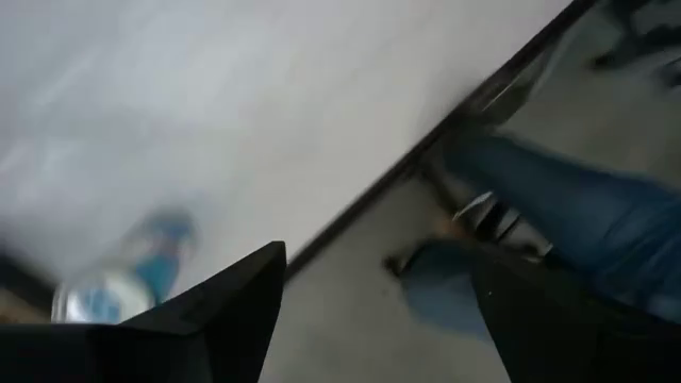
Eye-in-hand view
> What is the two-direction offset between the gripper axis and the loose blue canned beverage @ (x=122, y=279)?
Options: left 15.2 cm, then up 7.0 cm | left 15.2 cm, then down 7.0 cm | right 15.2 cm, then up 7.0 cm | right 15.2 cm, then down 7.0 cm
left 15.2 cm, then down 7.0 cm
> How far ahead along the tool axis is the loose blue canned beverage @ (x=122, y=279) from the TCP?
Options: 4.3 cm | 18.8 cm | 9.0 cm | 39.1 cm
9.0 cm
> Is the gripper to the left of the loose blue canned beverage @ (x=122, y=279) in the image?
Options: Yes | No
No
